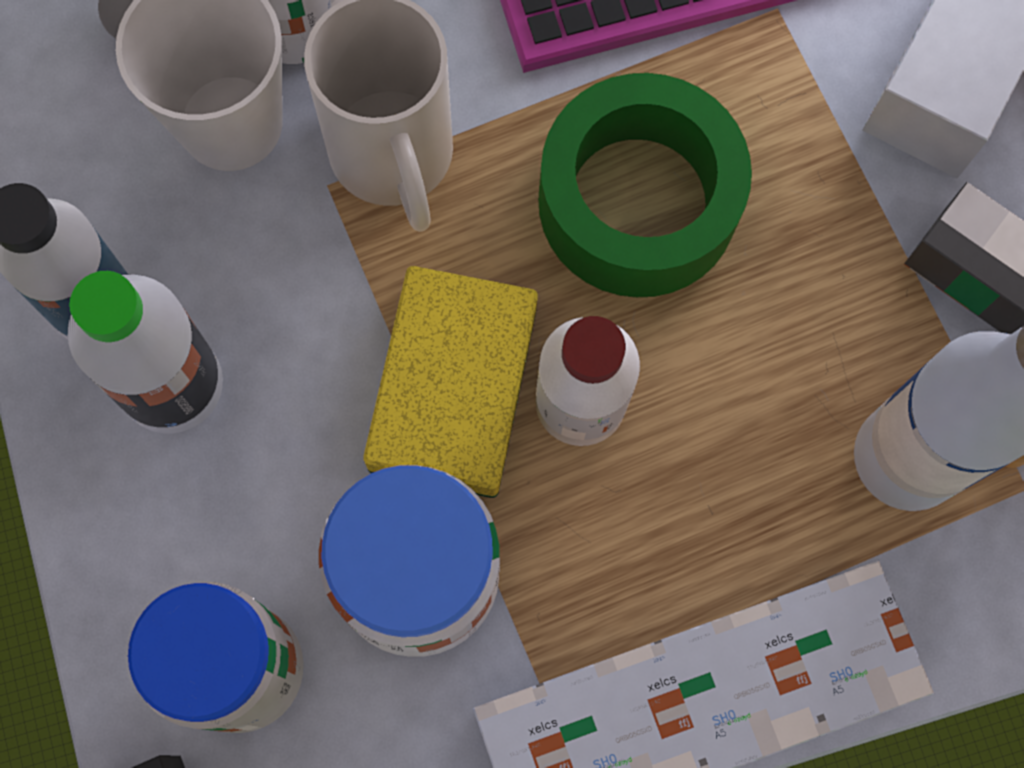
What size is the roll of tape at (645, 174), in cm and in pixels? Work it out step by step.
Physical span ≈ 12.0 cm
Opposite edges: (632, 296), (657, 74)
Apparent span = √((657 − 632)² + (296 − 74)²) = 223 px
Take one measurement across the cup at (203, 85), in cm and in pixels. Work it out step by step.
Physical span ≈ 7.7 cm
Opposite edges: (127, 85), (281, 85)
Apparent span = 281 − 127 = 154 px
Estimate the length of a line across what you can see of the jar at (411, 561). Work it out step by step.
Physical span ≈ 8.5 cm
Opposite edges: (319, 561), (499, 561)
Apparent span = 499 − 319 = 180 px
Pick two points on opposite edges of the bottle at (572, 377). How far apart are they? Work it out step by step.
Physical span ≈ 4.7 cm
Opposite edges: (539, 369), (632, 392)
Apparent span = √((632 − 539)² + (392 − 369)²) = 96 px
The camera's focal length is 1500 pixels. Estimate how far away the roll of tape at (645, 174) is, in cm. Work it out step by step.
Depth = focal length × physical span / apparent span = 1500 × 12.0 / 223 = 80.7 cm
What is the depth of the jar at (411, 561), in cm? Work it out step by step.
Depth = focal length × physical span / apparent span = 1500 × 8.5 / 180 = 70.8 cm
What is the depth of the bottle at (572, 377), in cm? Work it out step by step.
Depth = focal length × physical span / apparent span = 1500 × 4.7 / 96 = 73.4 cm
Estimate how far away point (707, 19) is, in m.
0.863
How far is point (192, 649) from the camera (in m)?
0.656
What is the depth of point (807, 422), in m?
0.813
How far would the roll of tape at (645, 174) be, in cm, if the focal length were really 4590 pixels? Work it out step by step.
Depth = focal length × physical span / apparent span = 4590 × 12.0 / 223 = 247.0 cm
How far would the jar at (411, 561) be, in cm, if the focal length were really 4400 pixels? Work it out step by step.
Depth = focal length × physical span / apparent span = 4400 × 8.5 / 180 = 207.8 cm
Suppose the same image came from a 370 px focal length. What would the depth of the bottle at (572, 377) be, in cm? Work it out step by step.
Depth = focal length × physical span / apparent span = 370 × 4.7 / 96 = 18.1 cm
